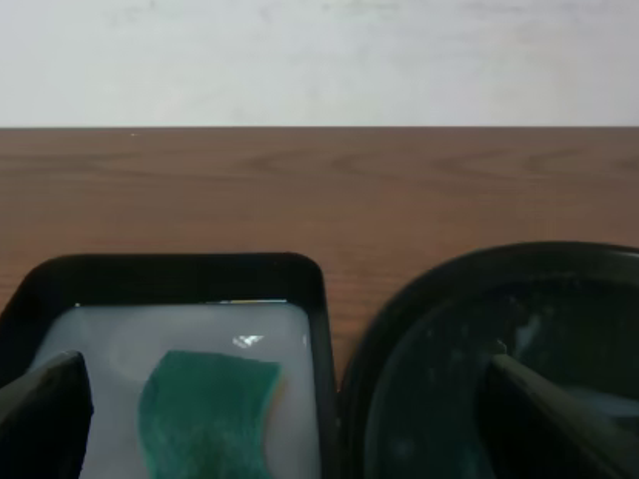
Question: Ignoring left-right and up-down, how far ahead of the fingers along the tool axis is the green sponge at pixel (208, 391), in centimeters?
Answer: Roughly 11 centimeters.

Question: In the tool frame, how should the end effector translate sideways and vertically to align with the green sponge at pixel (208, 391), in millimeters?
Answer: Move the gripper 38 millimeters left and 122 millimeters down.

